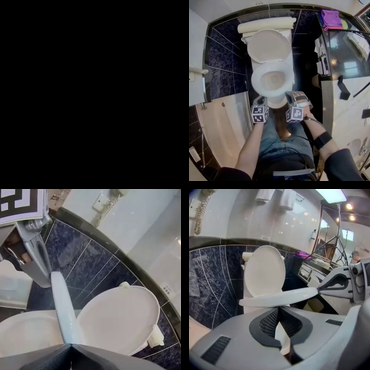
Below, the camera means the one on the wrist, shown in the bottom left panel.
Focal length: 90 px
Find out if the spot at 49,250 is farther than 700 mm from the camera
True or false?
false

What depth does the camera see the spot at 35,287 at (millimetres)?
~598 mm

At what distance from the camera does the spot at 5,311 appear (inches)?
~22.5 in

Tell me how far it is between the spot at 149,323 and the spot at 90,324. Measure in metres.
~0.306 m

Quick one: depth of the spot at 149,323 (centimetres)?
~32.1 cm

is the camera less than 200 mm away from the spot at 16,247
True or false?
true

